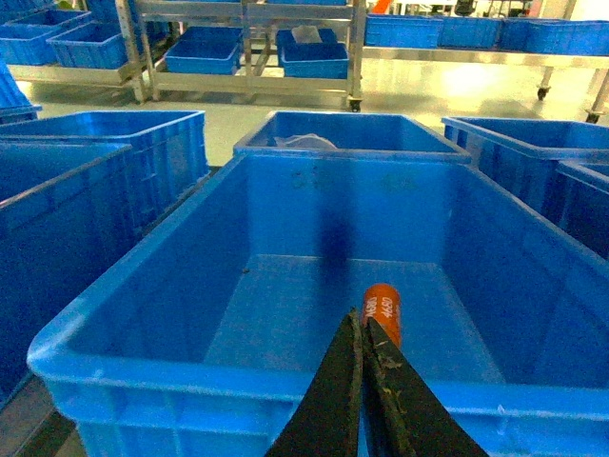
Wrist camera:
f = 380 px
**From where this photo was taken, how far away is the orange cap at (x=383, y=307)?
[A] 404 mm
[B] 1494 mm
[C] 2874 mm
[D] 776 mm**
[A]

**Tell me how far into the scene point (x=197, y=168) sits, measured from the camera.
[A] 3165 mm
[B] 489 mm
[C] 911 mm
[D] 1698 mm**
[C]

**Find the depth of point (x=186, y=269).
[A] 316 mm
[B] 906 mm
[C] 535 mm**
[A]

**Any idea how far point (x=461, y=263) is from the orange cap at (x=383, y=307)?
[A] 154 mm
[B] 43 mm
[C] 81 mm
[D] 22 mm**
[A]

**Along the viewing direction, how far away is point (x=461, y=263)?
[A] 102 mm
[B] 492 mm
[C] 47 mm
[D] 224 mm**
[B]

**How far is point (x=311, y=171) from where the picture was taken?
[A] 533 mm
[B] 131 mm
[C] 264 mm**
[A]

